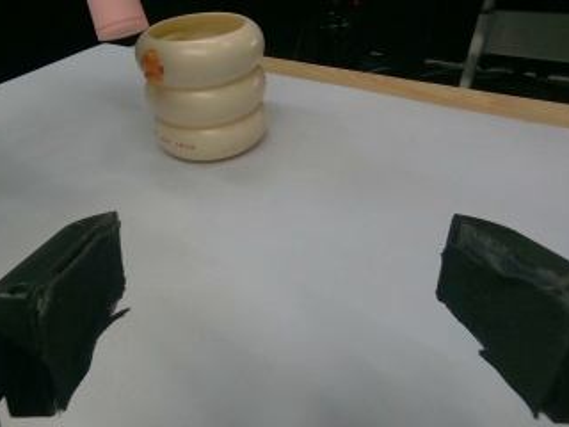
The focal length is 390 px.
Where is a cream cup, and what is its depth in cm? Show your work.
Pixel: (198, 48)
Edge pixels: (135, 55), (263, 45)
Apparent size = √((263 − 135)² + (55 − 45)²) = 128 px
True size ≈ 9.5 cm
Distance = focal length × true size ÷ apparent size = 390 × 9.5 ÷ 128 = 28.9 cm
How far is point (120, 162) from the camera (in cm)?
34.2
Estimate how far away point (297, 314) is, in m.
0.207
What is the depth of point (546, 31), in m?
1.276
